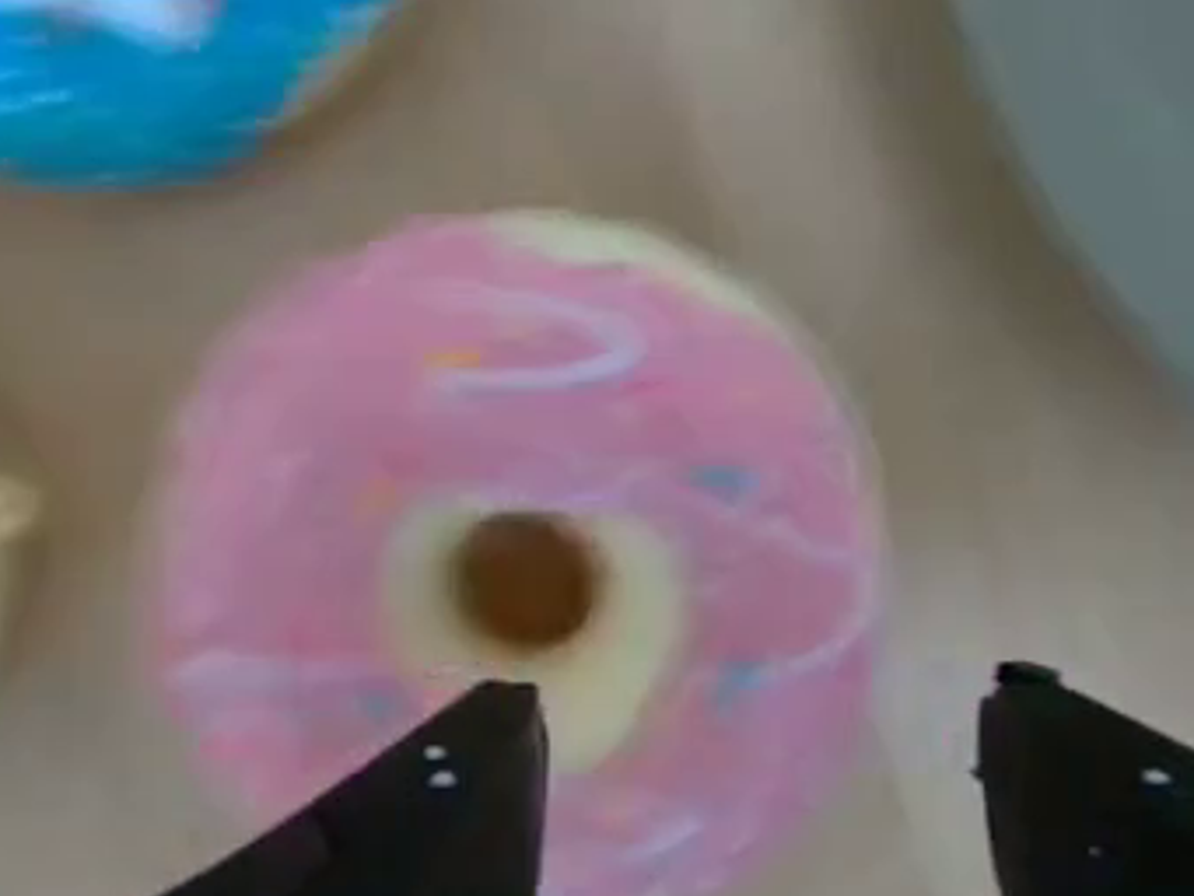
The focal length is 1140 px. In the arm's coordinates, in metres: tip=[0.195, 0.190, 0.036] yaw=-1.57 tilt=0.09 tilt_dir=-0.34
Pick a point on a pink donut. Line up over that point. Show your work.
Pink donut: at (526, 593)
Where the gripper would land: (721, 560)
Offset right in the image ≈ -0.025 m
Offset up in the image ≈ -0.004 m
Image right, in the arm's axes = (cos(yaw), sin(yaw)) = (cos(-1.57), sin(-1.57)) = (0.001, -1.000)
Image up, in the arm's axes = (-sin(yaw), cos(yaw)) = (1.000, 0.001)
Move = offset right · image right + offset up · image up = -0.025 · (0.001, -1.000) + (-0.004) · (1.000, 0.001) = (-0.004, 0.025) m
New position = tip + move = (0.195, 0.190) + (-0.004, 0.025) = (0.191, 0.215) m
Length of the move = √((-0.004)² + 0.025²) = 0.025 m
Already lined up (within 0.02 m)? 0.025 ≥ 0.02, so no
